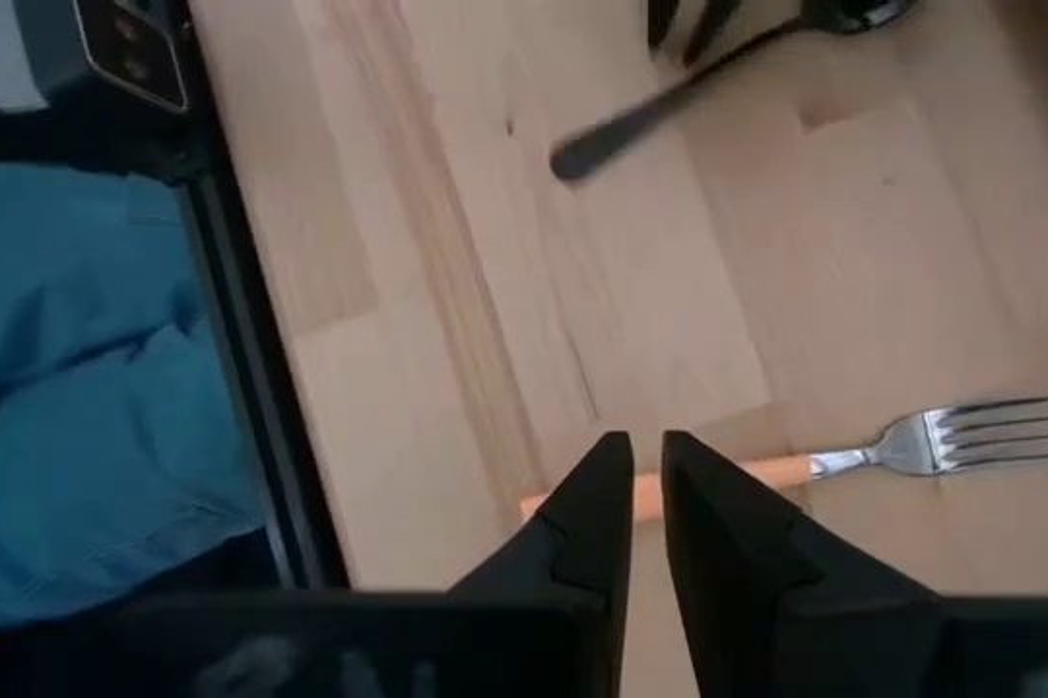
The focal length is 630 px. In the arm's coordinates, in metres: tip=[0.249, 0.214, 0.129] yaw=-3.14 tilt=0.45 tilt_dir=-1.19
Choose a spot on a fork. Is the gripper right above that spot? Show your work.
Fork: at (944, 443)
Going straight down, the gripper lands at: (687, 418)
Offset right in the image ~ 0.095 m
Offset up in the image ~ -0.009 m
Image right, in the arm's axes = (cos(yaw), sin(yaw)) = (cos(-3.14), sin(-3.14)) = (-1.000, -0.002)
Image up, in the arm's axes = (-sin(yaw), cos(yaw)) = (0.002, -1.000)
Move = offset right * image right + offset up * image up = 0.095 * (-1.000, -0.002) + (-0.009) * (0.002, -1.000) = (-0.095, 0.009) m
Goal = tip + move = (0.249, 0.214) + (-0.095, 0.009) = (0.154, 0.223) m
Distance to move = sqrt((-0.095)**2 + 0.009**2) = 0.095 m
Lined up (within 0.02 m)? 0.095 >= 0.02, so no
